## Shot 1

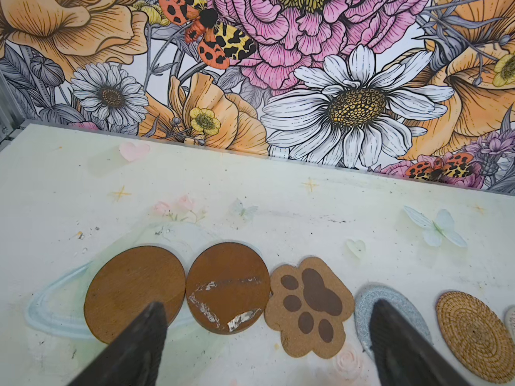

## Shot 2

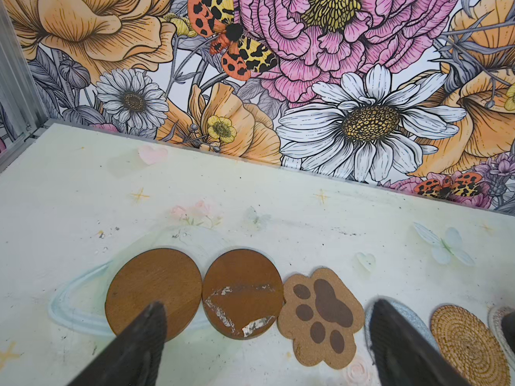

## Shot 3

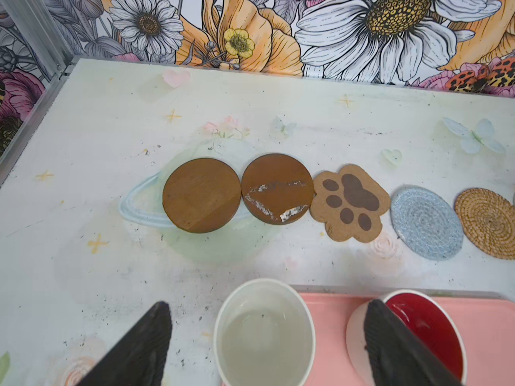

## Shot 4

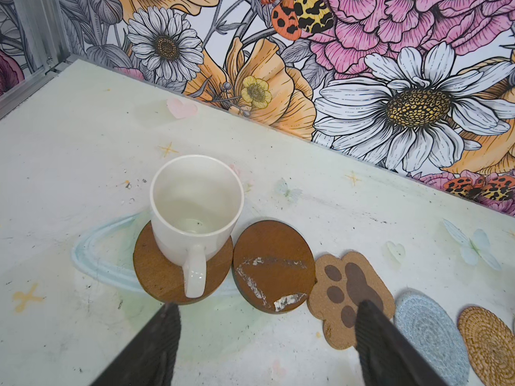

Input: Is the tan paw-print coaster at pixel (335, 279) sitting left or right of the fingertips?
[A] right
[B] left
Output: [A] right
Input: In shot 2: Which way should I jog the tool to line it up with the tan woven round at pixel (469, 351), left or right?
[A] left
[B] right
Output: [B] right
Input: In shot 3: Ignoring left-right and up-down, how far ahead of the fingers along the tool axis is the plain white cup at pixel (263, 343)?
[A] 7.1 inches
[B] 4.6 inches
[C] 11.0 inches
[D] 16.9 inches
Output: [B] 4.6 inches
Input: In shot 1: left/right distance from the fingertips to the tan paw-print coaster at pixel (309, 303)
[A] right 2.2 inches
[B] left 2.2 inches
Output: [A] right 2.2 inches
